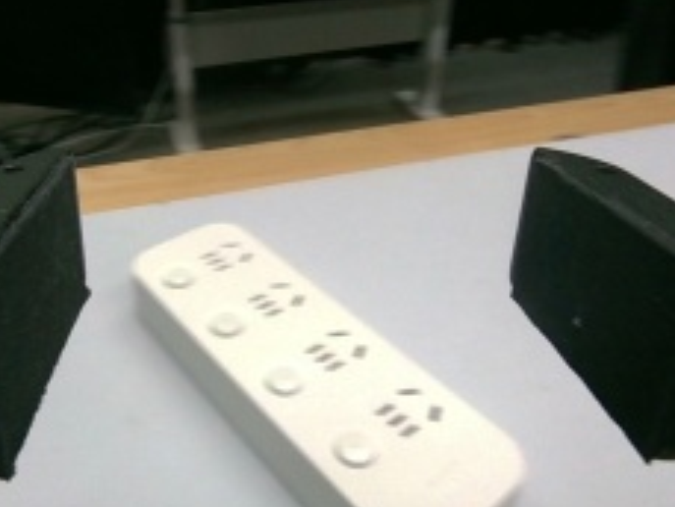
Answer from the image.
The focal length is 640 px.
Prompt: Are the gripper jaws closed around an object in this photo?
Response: No, the jaws are open and not holding anything.

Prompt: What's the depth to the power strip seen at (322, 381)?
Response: About 277 millimeters

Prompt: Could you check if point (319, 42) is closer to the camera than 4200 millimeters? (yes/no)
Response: Yes

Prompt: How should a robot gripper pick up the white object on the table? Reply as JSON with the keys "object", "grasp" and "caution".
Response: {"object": "white power strip", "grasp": "close the jaws across its narrow width, near the middle of its length", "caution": "grip the sides and avoid pressing the buttons on top"}

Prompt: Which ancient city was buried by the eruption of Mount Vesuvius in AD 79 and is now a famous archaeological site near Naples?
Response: The city was Pompeii.

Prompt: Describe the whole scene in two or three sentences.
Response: A white power strip with sockets and round buttons lies diagonally on a pale tabletop with a wood-coloured edge. Two black gripper jaws come in from the left and right sides. The background is dark and blurry, with pale legs of some furniture and a few cables visible.

